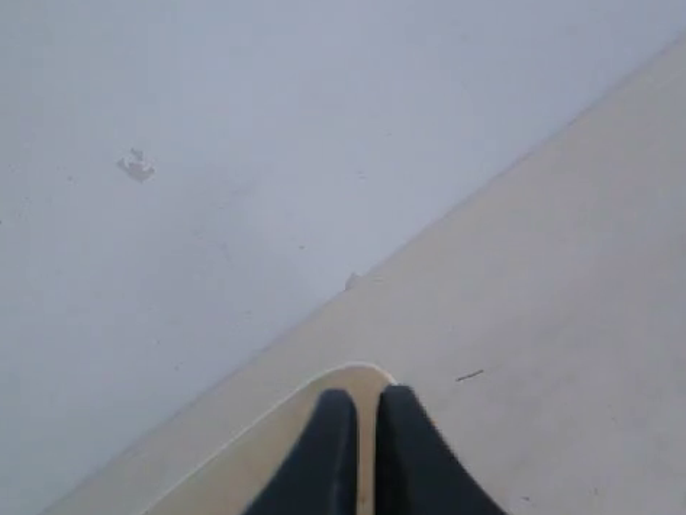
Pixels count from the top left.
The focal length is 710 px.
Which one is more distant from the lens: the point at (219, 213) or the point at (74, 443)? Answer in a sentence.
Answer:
The point at (74, 443) is deeper.
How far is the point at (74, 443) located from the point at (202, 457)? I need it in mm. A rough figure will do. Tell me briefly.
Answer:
~217 millimetres
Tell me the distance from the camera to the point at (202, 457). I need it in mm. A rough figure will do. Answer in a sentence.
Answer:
It's roughly 689 millimetres from the lens.
